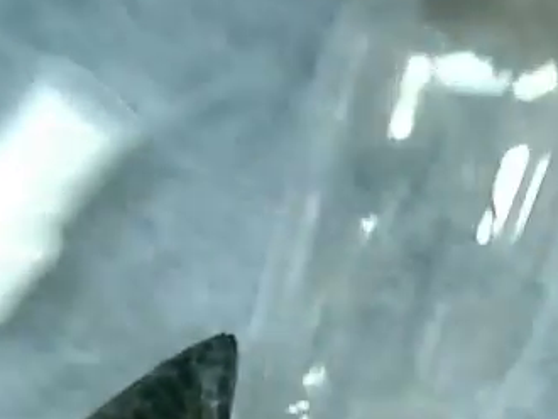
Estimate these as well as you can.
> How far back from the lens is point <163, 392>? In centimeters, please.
roughly 10.9 cm
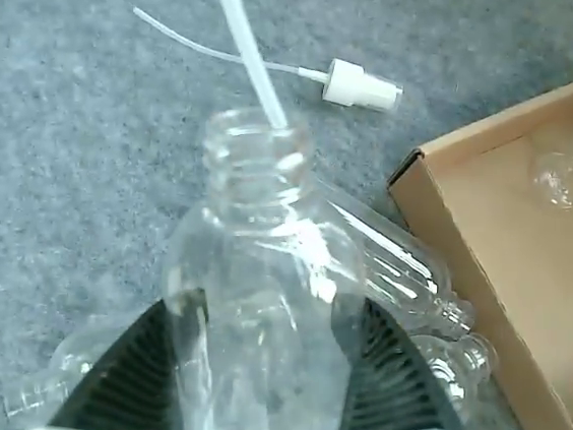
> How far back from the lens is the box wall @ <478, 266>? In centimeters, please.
roughly 19.9 cm
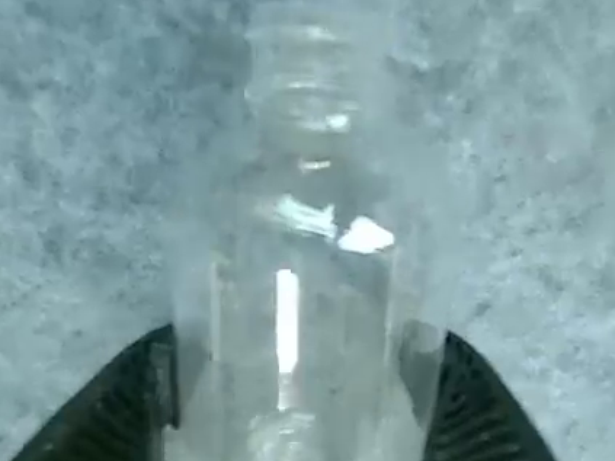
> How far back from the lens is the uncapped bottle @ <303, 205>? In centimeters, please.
roughly 10.8 cm
